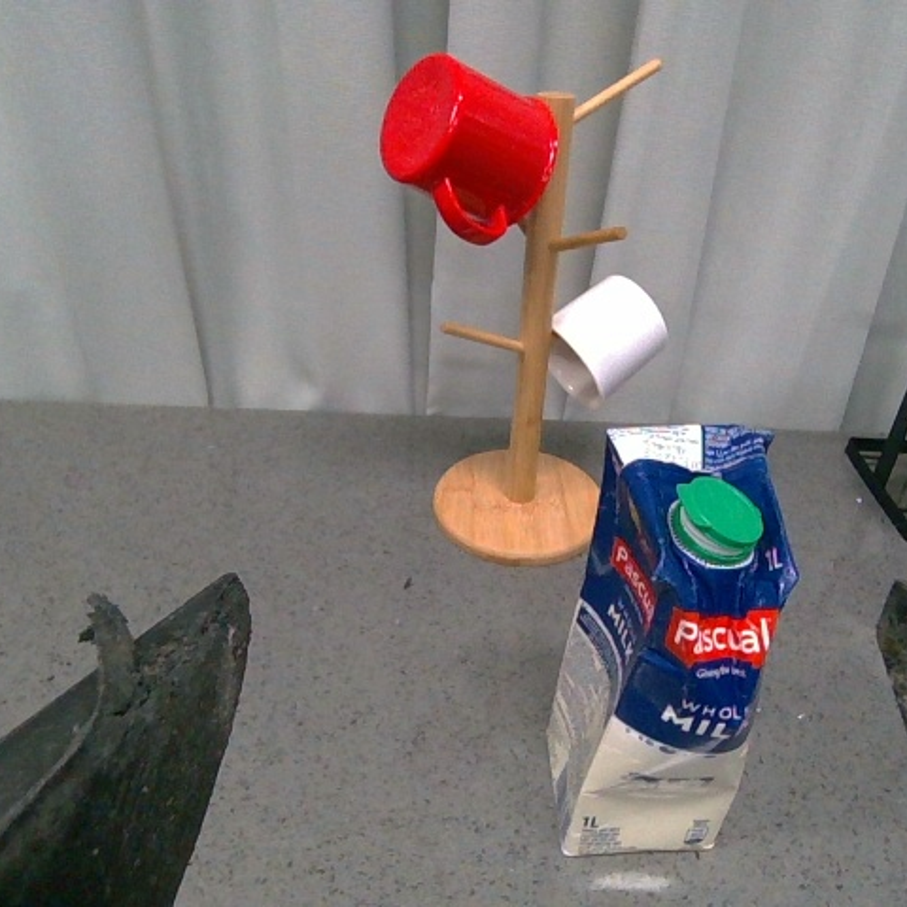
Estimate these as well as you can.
Q: how far are the fingertips from the red mug? -> around 323 mm
